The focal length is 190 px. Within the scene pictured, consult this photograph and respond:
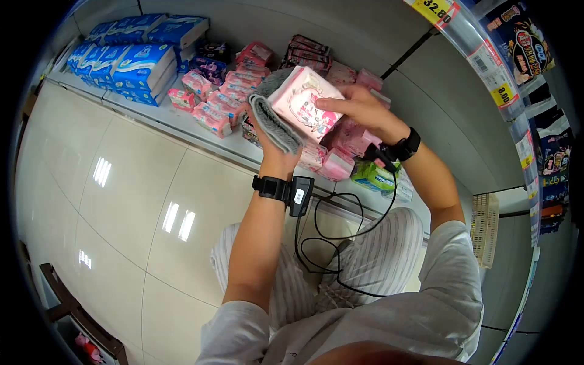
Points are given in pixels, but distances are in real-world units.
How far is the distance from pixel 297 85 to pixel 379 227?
0.398 m

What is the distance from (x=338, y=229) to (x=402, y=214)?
415 mm

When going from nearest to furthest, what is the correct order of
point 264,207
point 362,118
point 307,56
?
point 362,118 → point 264,207 → point 307,56

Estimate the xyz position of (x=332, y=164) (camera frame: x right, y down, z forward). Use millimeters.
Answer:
(98, -53, 541)

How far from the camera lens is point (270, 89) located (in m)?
0.333

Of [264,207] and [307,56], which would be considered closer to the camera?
[264,207]

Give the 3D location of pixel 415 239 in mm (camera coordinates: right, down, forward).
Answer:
(296, 146, 397)

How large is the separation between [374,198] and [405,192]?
0.124 meters

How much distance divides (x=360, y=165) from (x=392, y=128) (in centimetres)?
36.3

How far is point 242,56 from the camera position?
0.555m

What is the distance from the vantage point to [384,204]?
26.83 inches

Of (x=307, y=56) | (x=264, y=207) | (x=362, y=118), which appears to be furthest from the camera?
(x=307, y=56)

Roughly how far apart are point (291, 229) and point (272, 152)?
49.0cm

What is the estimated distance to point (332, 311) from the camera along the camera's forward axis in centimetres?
31.2

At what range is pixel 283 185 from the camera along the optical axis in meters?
0.319

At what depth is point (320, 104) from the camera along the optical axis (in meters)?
0.266

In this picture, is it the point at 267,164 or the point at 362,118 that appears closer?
the point at 362,118

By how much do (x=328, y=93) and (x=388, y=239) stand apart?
370 mm

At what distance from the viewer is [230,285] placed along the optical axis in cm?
26.1

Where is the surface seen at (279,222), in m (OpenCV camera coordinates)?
(-0.034, 0.069, 0.315)

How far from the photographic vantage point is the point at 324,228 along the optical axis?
0.807m

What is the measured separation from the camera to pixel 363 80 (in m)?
0.518
